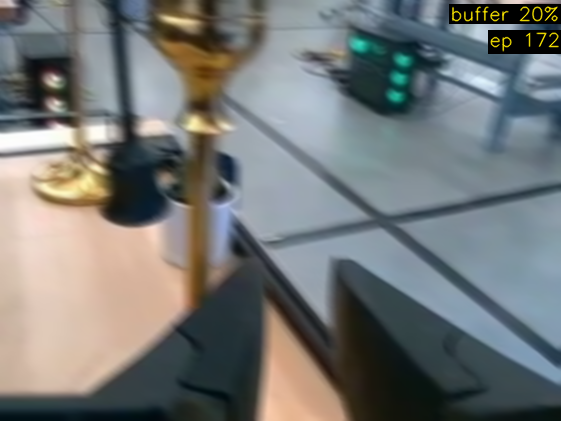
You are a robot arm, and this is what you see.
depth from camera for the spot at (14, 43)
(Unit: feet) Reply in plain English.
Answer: It's roughly 9.2 ft from the lens.
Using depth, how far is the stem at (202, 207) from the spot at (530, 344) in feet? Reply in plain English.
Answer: Close to 6.3 ft.
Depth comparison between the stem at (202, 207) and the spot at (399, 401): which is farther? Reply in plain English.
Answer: Looks like the stem at (202, 207).
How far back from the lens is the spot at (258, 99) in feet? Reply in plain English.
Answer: Its depth is about 12.1 ft.
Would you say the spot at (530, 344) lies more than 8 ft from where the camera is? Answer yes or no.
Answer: No.
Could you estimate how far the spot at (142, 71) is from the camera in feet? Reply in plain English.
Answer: Roughly 13.1 ft from the viewpoint.
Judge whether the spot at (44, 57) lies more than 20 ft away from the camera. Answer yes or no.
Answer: No.
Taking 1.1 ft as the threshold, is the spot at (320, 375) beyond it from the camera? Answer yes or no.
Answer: Yes.
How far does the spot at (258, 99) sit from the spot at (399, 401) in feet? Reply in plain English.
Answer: ~12.1 ft
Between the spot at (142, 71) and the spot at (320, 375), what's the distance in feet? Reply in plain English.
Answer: Roughly 12.7 ft in a straight line.
